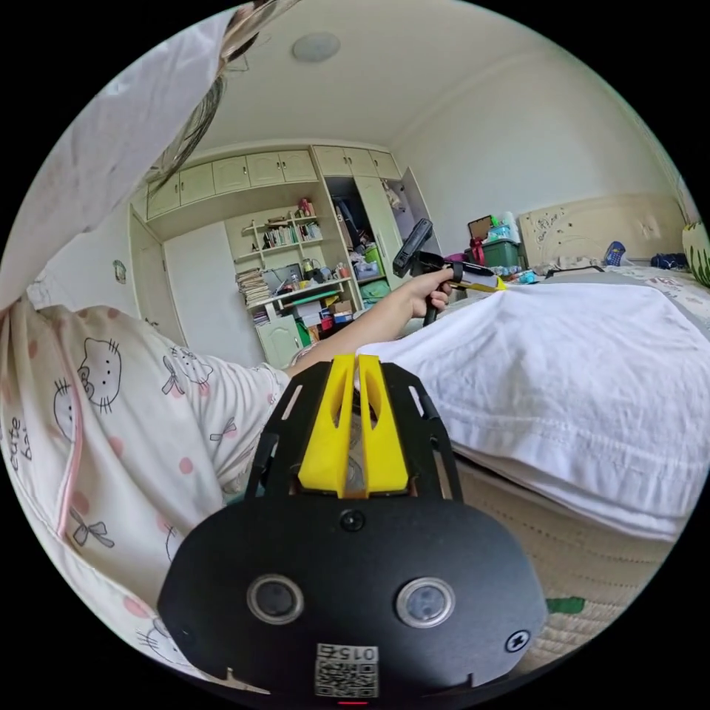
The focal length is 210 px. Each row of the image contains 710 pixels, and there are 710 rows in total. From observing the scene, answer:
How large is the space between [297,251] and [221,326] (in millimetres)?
1865

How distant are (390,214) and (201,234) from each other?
3.401m

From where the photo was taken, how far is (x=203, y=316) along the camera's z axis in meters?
2.920

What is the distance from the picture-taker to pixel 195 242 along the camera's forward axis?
8.704ft

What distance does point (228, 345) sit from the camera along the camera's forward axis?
3178 millimetres

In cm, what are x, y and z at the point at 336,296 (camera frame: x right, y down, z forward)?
(-26.9, -108.5, 344.1)

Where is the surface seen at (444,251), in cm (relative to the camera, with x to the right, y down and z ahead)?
(167.9, -198.7, 327.9)

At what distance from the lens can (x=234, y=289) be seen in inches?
121.68

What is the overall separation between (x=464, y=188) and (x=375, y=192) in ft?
5.106

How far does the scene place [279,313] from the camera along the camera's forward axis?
296.6 centimetres

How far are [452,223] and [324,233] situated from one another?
7.425ft

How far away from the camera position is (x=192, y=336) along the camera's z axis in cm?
287.8

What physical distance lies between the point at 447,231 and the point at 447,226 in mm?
82

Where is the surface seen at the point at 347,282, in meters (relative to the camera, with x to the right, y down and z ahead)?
(-0.064, -1.245, 3.173)

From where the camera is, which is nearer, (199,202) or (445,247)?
(199,202)

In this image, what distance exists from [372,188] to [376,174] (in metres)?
0.413

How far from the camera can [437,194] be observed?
2.852 m

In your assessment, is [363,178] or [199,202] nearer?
[199,202]

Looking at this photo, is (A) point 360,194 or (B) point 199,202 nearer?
(B) point 199,202

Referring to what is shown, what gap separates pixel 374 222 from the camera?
3142 mm

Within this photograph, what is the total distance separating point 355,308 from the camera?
10.773 feet
